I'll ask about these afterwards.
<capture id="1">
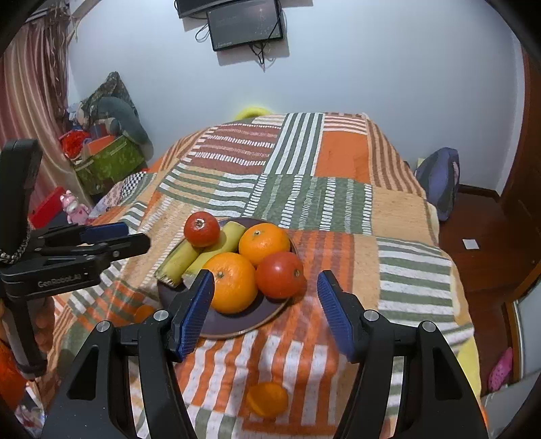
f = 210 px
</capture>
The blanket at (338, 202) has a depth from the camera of 35 cm.
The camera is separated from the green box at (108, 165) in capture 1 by 112 cm.
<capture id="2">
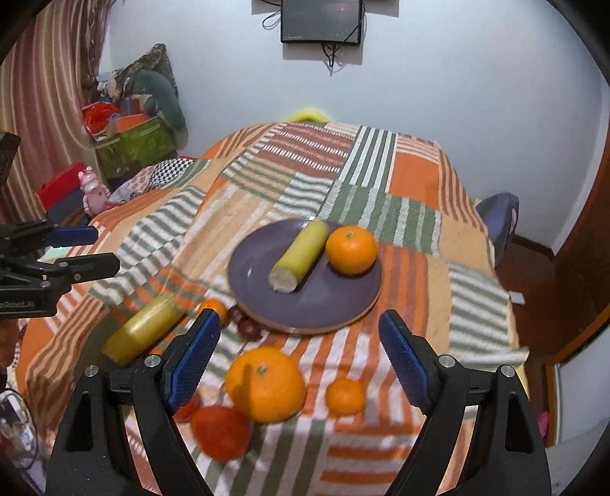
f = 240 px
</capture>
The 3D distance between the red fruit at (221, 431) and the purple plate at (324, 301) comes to 17 cm.
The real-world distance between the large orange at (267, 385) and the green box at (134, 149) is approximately 151 cm.
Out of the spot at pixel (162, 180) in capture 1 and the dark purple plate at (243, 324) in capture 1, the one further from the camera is the spot at pixel (162, 180) in capture 1.
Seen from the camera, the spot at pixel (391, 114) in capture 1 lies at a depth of 95 cm.
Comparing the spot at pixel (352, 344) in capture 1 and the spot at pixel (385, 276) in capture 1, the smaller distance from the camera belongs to the spot at pixel (352, 344) in capture 1.
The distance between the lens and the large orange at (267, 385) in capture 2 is 15 cm.
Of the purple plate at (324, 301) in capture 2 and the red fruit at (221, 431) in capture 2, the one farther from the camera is the purple plate.
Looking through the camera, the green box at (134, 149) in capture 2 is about 106 cm away.
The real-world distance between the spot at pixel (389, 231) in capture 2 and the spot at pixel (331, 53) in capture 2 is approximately 107 cm.
